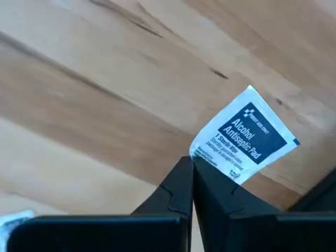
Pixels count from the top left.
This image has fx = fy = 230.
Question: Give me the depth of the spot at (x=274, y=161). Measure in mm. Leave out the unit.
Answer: 151

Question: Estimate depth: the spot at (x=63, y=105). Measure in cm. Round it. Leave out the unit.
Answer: 13

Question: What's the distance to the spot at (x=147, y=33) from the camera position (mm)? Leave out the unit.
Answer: 114

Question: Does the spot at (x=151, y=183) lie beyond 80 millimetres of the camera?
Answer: yes

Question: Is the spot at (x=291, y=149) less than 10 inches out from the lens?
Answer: yes

